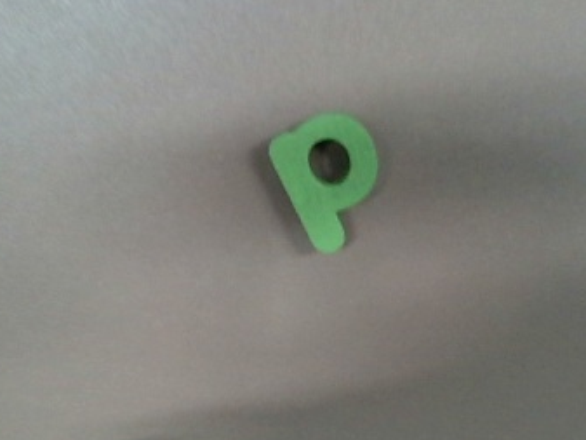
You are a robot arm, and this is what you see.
Find the distance between pixel (x=473, y=188) and the camera.
1) 7.0 in
2) 3.4 in
3) 14.5 in
1
Find the distance between pixel (x=213, y=306) and the camera.
1) 3.3 in
2) 7.2 in
2
Find the distance between pixel (x=426, y=386) and the camera.
1) 4.0 in
2) 7.4 in
3) 2.1 in
4) 1.1 in
2
Find the distance between pixel (x=492, y=230) and the camera.
1) 7.1 in
2) 4.1 in
1
Find the distance between pixel (x=322, y=9) and the camera.
1) 18.6 in
2) 11.1 in
3) 31.3 in
4) 6.6 in
4
